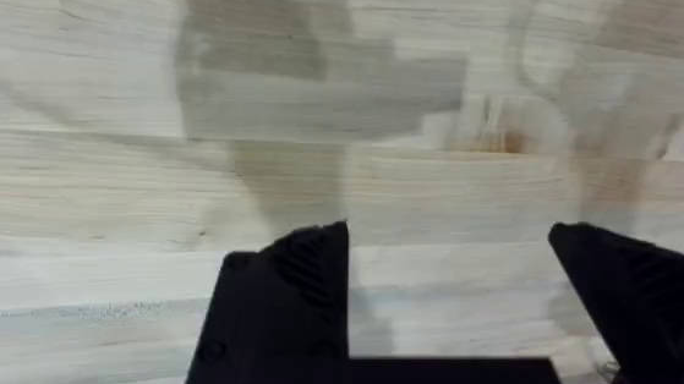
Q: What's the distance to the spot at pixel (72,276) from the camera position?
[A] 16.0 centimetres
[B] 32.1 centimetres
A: B
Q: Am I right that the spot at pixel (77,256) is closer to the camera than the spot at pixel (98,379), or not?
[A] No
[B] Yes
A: B
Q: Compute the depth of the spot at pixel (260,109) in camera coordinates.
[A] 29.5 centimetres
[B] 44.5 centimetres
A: A
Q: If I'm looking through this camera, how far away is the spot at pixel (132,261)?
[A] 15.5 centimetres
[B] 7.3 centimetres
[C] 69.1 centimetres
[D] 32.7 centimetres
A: D
